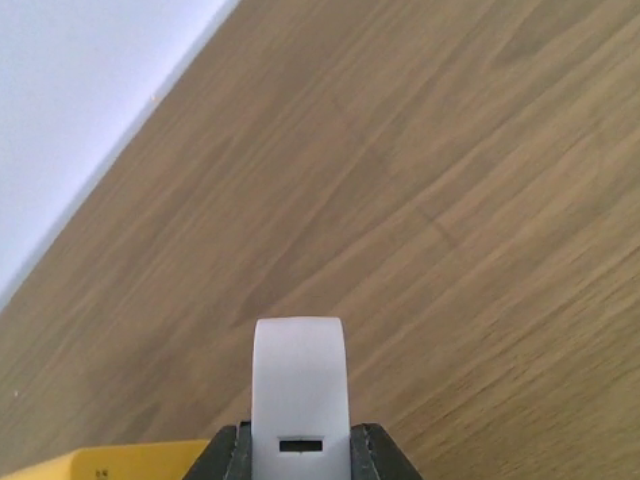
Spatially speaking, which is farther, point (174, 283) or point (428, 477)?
point (174, 283)

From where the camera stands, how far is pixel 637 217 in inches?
5.16

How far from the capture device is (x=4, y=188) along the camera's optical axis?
0.946 ft

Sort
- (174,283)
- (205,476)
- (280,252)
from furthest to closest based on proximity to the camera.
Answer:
1. (174,283)
2. (280,252)
3. (205,476)

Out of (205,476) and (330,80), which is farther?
(330,80)

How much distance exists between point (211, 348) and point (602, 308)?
13.5 cm

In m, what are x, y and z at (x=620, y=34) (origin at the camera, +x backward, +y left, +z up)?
(-0.145, -0.079, 0.054)

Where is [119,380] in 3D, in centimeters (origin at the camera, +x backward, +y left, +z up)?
(-23.1, 9.0, -6.3)

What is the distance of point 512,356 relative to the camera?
5.49 inches

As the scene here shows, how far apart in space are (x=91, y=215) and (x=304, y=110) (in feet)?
0.460

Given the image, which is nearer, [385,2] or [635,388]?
[635,388]

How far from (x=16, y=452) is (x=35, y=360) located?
0.159 feet

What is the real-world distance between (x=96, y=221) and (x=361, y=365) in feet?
0.577

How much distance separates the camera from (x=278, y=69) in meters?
0.219

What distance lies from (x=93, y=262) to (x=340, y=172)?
149 mm

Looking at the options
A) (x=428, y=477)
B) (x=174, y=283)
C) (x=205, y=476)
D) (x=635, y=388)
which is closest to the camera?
(x=205, y=476)

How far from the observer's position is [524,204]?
0.148 m

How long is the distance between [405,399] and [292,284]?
58mm

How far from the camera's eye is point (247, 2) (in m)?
0.241

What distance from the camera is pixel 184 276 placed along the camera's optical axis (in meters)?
0.222

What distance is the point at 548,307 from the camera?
0.137 meters

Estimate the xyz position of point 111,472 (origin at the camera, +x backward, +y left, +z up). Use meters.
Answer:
(-0.149, 0.061, -0.068)

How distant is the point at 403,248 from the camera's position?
0.166 metres
